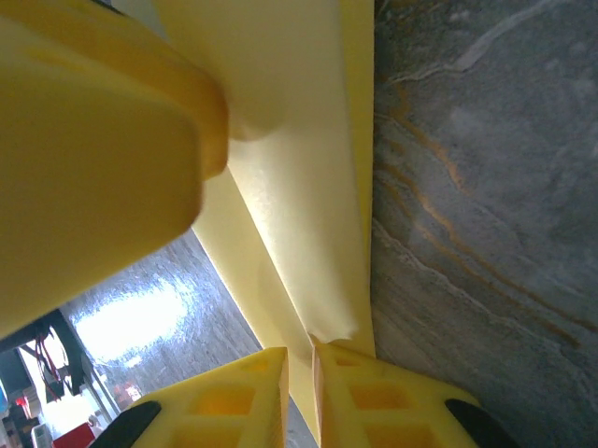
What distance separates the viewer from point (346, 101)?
0.224ft

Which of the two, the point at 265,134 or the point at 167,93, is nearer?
the point at 167,93

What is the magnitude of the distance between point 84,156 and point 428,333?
0.07 m

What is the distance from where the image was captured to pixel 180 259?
0.442 feet

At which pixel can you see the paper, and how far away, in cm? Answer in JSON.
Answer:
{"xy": [299, 168], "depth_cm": 7.9}

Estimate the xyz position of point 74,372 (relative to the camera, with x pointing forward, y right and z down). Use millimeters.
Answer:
(317, -199, 131)

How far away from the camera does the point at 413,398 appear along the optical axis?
66mm

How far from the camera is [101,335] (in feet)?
0.80

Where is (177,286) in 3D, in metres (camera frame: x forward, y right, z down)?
(0.142, -0.048, 0.024)

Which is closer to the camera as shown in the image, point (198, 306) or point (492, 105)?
point (492, 105)

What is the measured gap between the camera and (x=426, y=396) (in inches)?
2.53

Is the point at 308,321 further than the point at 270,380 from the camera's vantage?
Yes

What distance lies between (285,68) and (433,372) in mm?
68

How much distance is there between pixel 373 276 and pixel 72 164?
2.31 inches

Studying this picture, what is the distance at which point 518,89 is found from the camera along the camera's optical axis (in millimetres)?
51

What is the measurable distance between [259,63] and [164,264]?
0.318ft

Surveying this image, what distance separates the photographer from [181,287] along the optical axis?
5.51 inches

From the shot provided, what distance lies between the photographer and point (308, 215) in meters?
0.08
